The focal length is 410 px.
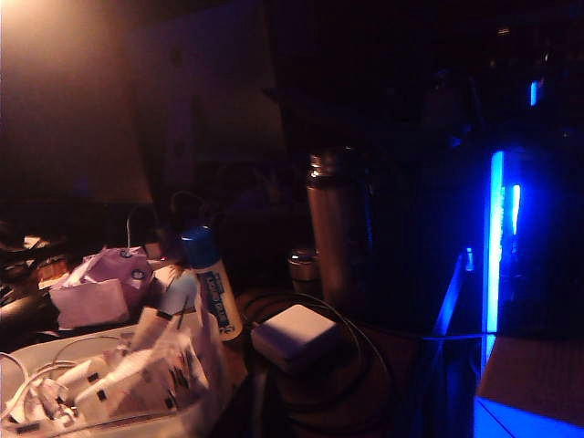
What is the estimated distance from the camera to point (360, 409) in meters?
0.398

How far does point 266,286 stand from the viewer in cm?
66.0

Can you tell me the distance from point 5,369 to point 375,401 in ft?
1.208

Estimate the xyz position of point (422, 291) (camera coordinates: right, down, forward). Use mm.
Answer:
(175, 103, 582)

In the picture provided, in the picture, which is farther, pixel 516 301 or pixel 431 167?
pixel 431 167

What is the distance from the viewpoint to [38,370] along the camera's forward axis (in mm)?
421

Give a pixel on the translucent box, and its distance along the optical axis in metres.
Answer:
(109, 415), 0.332 metres

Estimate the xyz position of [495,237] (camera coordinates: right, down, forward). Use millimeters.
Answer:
(329, 33, 691)

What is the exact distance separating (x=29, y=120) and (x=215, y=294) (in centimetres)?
59.8

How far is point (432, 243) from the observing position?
28.51 inches

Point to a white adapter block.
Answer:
(295, 335)

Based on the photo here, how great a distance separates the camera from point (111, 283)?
56.6 cm

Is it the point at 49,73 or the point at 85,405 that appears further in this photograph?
the point at 49,73

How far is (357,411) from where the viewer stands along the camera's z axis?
15.59 inches

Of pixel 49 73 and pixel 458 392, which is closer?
pixel 49 73

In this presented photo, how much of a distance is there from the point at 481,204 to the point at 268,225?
1.436 feet

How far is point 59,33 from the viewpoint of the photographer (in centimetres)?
69.8

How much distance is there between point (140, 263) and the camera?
0.662 meters

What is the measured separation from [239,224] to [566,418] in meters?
0.722
